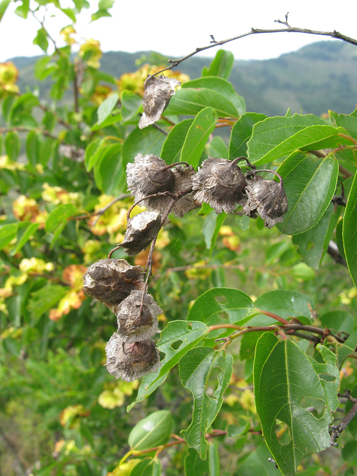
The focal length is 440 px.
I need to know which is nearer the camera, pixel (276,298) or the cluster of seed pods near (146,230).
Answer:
It's the cluster of seed pods near (146,230).
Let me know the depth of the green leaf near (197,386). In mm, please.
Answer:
The camera is 175 millimeters from the green leaf near (197,386).
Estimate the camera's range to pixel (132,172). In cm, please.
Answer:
Pixel (132,172) sits about 16.1 centimeters away.
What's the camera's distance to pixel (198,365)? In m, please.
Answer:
About 0.178 meters.
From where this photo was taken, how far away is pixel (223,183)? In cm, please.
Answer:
15.0 centimeters, roughly.
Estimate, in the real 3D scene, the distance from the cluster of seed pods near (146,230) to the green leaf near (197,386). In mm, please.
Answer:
Around 70 millimeters, point to point.
